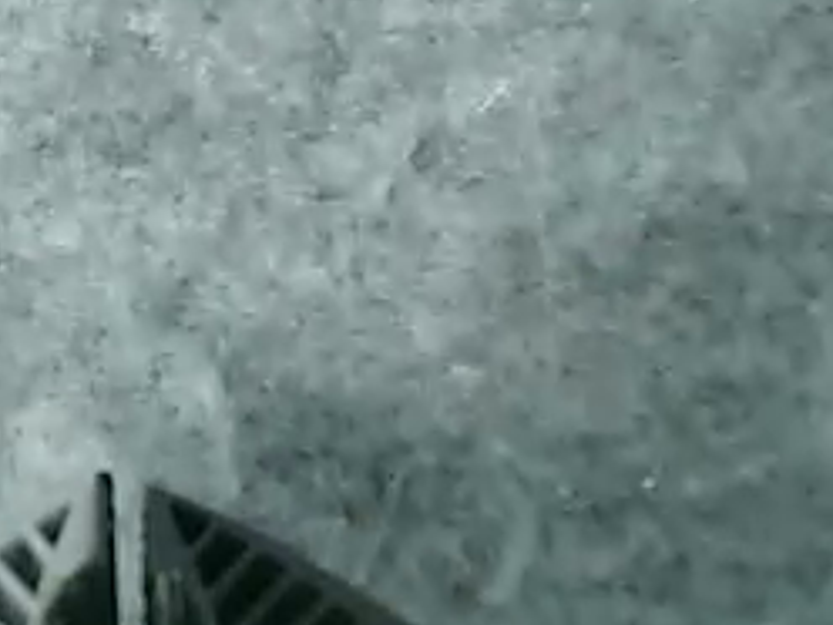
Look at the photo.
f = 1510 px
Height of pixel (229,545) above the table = 3.0 centimeters
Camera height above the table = 15.5 centimeters
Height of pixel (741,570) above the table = 0.0 centimeters
